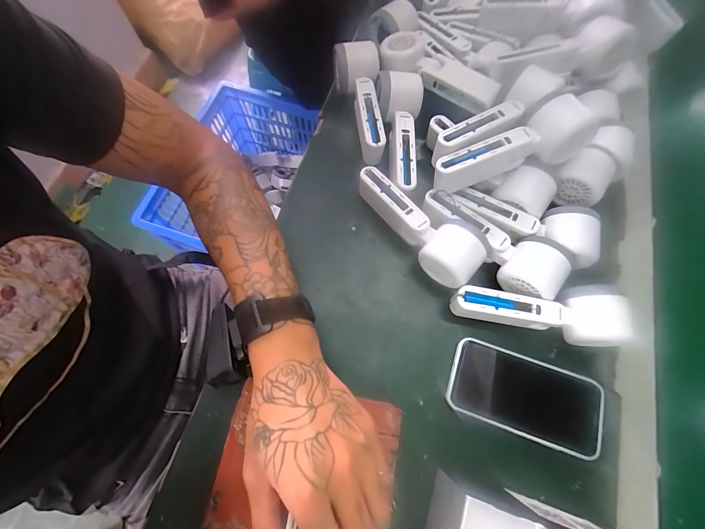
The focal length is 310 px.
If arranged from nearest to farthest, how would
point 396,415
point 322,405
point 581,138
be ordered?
1. point 322,405
2. point 396,415
3. point 581,138

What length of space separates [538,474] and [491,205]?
0.894 feet

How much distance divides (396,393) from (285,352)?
5.50 inches

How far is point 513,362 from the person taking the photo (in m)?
0.332

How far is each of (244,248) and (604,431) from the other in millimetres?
388

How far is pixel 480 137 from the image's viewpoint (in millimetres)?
327

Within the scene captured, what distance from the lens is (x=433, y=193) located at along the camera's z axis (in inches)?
14.08

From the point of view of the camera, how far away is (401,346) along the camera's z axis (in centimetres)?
33.9

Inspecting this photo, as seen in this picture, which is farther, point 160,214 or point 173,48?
point 173,48

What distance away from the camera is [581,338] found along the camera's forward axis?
312 mm

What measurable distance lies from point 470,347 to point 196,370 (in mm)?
359

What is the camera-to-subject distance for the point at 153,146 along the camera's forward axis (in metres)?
0.272

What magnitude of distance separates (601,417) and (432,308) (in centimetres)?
18.5

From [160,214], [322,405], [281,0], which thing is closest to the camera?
[322,405]

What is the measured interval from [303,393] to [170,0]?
1.578 meters

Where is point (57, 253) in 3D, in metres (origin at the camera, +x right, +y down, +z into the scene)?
(-0.239, -0.009, 0.255)

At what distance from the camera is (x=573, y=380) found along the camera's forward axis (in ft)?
1.024

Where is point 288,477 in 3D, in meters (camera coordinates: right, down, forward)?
(-0.040, 0.134, 0.198)

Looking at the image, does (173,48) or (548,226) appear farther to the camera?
(173,48)

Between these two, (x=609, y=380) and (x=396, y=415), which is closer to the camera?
(x=396, y=415)

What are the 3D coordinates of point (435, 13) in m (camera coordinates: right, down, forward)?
(0.119, -0.358, 0.449)

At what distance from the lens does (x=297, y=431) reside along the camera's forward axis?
213mm

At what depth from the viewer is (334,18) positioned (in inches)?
21.12
